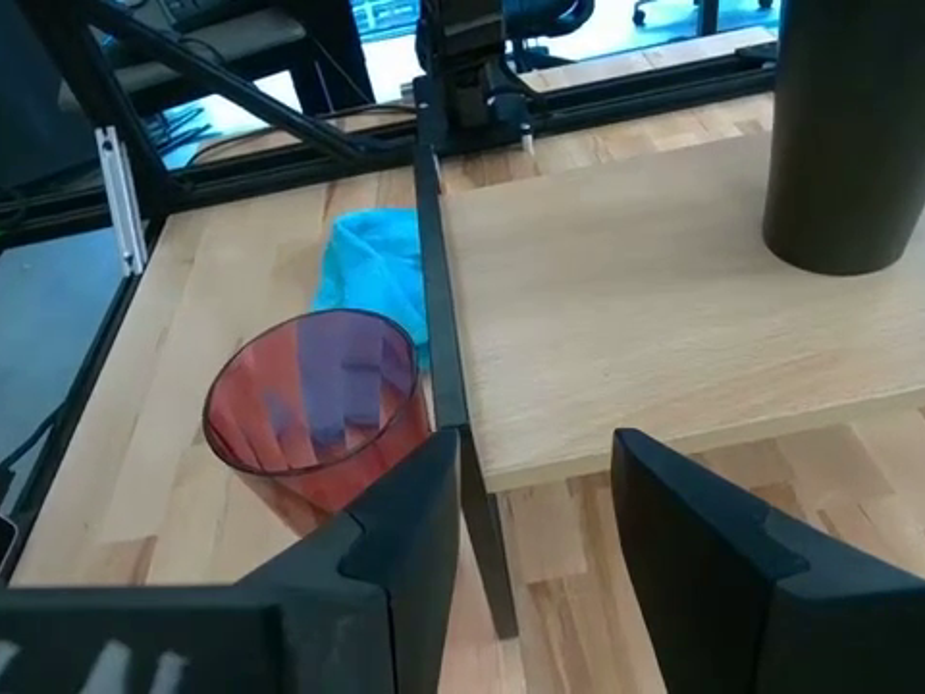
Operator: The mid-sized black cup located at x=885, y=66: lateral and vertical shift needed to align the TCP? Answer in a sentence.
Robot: You point straight at the mid-sized black cup located at x=885, y=66 after moving 12.2 cm to the right and 7.1 cm up.
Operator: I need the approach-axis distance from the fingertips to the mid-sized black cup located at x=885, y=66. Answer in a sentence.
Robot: The approach-axis offset between the TCP and the mid-sized black cup located at x=885, y=66 is 12.7 cm.
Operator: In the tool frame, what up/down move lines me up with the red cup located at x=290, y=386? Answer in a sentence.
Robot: The gripper's vertical error to the red cup located at x=290, y=386, expressed in its own frame, is 6.6 cm down.
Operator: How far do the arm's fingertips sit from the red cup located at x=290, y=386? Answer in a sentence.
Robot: Distance from the claw tips to the red cup located at x=290, y=386 is estimated at 21.6 cm.
